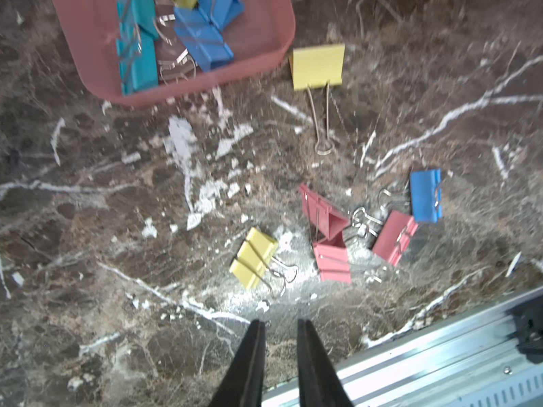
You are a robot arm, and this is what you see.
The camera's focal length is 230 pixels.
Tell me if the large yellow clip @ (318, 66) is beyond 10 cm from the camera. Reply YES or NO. YES.
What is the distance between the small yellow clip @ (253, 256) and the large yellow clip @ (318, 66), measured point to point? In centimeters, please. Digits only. 19.0
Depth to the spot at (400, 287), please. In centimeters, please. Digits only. 26.1
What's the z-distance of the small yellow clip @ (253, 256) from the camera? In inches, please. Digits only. 9.4
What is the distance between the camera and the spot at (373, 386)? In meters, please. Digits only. 0.268
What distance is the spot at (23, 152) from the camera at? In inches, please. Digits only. 9.1
